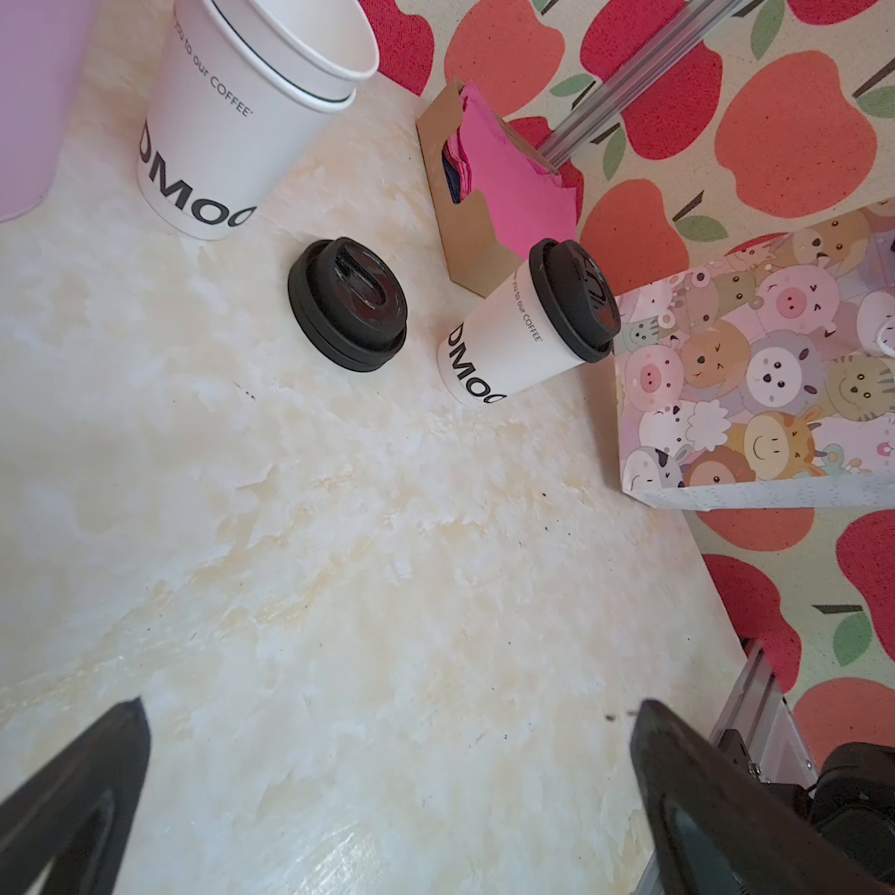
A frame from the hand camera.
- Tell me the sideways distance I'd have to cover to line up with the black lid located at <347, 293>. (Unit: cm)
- left by 2.2 cm
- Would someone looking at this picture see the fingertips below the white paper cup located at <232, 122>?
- yes
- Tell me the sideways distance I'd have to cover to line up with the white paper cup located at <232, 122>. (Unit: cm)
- left by 6.8 cm
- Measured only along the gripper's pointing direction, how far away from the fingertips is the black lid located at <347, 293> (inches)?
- about 10.3 in
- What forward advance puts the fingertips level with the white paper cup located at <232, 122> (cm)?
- about 20.5 cm
